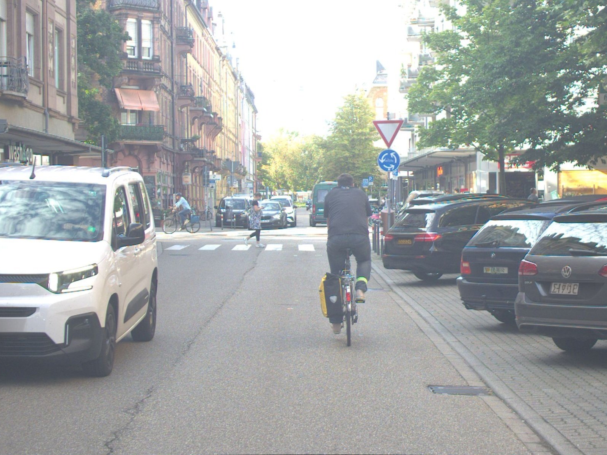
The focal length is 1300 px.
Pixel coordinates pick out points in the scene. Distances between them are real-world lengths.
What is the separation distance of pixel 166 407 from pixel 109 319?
1286 mm

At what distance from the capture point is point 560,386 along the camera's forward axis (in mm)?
10893

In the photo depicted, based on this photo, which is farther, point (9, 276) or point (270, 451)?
point (9, 276)

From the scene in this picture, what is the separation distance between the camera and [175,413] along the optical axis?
9.39 metres

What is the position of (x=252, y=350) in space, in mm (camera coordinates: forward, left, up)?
(13303, 518, -1246)

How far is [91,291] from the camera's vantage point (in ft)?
34.9

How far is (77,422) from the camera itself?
888 centimetres

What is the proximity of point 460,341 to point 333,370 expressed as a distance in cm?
290

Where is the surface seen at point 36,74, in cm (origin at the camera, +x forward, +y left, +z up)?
(3559, 731, 417)

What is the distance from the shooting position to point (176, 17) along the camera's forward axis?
76.4 metres

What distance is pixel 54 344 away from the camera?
10.3 metres

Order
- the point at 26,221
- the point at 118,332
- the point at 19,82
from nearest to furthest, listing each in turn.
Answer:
the point at 118,332 < the point at 26,221 < the point at 19,82

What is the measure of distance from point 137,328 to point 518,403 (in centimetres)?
372

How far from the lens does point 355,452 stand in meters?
8.04

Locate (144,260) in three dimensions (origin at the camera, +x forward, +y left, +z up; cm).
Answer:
(1231, 150, -31)

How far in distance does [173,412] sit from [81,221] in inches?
140

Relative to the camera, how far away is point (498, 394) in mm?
10738

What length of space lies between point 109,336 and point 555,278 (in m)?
4.09

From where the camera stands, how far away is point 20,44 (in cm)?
3652

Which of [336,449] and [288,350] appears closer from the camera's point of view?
[336,449]

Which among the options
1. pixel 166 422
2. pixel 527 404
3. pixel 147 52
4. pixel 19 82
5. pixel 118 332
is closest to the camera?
pixel 166 422

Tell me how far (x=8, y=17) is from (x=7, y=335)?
82.3 feet

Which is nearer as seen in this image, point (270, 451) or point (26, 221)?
point (270, 451)
